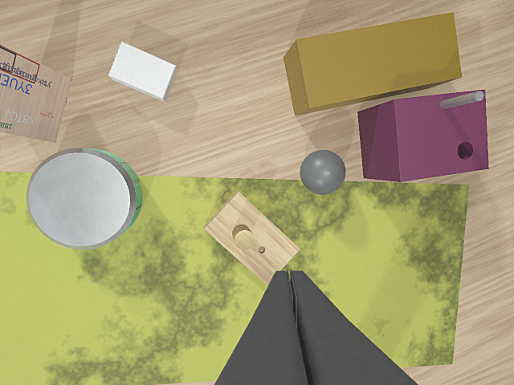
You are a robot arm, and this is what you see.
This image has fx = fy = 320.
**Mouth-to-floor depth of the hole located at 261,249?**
around 5 mm

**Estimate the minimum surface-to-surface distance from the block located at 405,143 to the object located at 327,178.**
around 30 mm

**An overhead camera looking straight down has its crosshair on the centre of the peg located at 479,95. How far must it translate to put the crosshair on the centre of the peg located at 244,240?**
around 202 mm

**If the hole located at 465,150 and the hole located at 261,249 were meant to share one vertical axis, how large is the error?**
around 194 mm

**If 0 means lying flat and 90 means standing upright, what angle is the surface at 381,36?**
around 0 degrees

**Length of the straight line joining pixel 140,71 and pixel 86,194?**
around 113 mm

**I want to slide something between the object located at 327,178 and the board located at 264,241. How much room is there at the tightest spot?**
around 46 mm

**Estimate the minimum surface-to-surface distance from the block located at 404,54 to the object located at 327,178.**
around 37 mm

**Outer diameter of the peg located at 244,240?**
around 17 mm

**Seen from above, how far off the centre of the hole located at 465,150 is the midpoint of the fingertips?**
around 197 mm

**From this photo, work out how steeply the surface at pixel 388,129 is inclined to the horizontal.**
around 90 degrees

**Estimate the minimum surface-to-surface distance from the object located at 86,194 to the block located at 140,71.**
around 62 mm

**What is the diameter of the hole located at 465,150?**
around 15 mm

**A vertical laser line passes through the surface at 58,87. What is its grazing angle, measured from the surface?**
around 16 degrees

